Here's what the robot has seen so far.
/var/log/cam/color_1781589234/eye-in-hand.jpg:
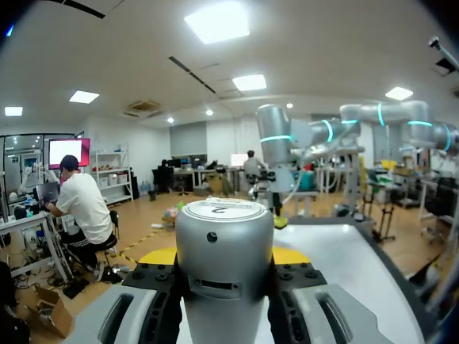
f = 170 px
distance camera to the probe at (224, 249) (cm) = 7
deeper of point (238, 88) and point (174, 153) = point (174, 153)
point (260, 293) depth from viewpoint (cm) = 7
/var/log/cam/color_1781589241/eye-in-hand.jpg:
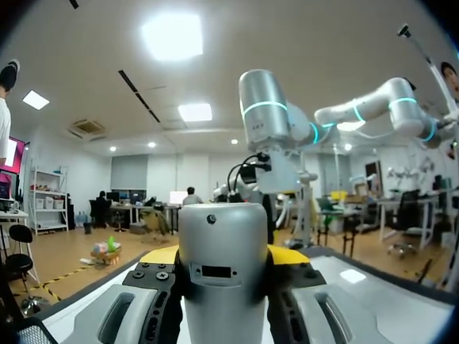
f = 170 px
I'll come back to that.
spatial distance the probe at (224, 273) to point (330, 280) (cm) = 36
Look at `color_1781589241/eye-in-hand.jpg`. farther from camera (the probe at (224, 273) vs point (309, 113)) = point (309, 113)
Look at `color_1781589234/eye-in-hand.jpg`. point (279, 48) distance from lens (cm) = 185
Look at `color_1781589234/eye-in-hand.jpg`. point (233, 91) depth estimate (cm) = 352
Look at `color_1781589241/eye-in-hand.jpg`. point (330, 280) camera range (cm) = 27
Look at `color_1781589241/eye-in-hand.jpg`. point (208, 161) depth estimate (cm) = 477
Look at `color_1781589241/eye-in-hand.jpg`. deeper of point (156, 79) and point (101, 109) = point (101, 109)
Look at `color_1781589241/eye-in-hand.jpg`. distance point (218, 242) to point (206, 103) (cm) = 308
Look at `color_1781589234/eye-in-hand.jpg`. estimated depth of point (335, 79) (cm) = 248
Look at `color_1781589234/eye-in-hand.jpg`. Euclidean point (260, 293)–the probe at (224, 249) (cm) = 4
